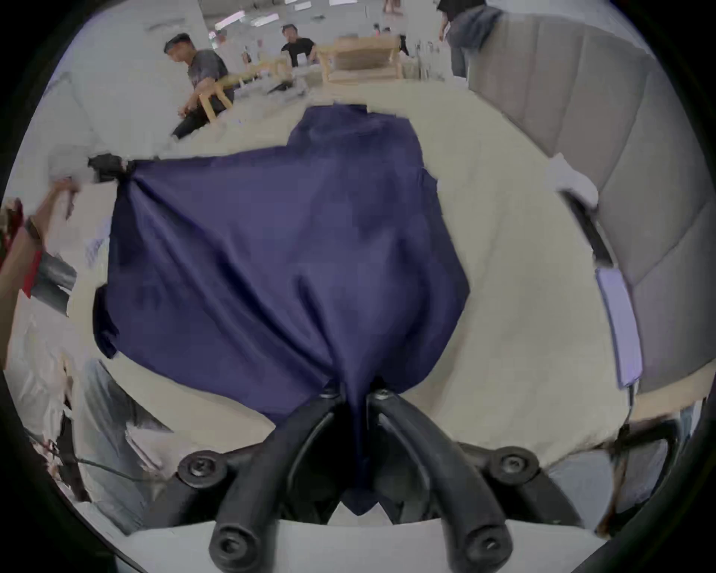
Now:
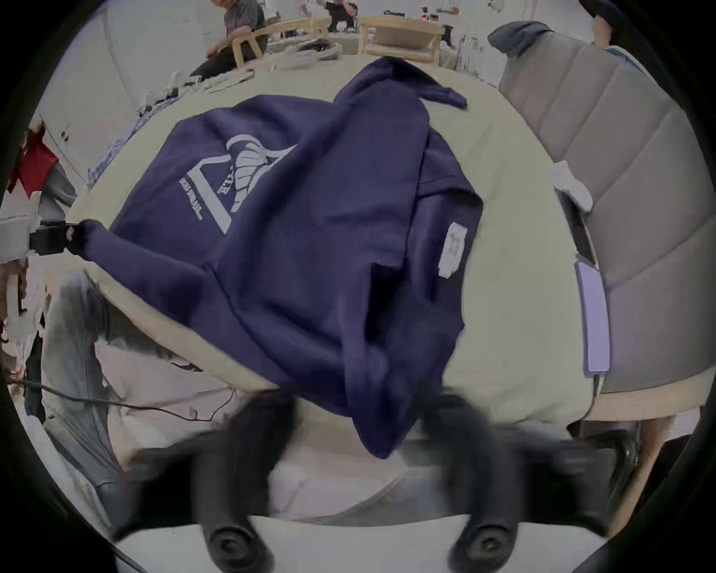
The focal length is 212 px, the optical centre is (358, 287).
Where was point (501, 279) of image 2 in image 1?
[524, 328]
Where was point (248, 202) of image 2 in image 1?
moved
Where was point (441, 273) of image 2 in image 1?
moved
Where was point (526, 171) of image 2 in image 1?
[524, 182]
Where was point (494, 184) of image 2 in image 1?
[497, 212]
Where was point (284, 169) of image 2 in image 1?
moved
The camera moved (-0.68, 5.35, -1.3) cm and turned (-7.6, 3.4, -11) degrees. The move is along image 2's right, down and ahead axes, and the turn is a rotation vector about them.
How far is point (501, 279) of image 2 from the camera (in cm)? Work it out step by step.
Match in image 1: (524, 328)
Lens distortion: too large to triangulate
Depth: about 18.7 cm
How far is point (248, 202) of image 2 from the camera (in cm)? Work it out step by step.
Match in image 1: it moved, so can't triangulate
Depth: about 16.9 cm
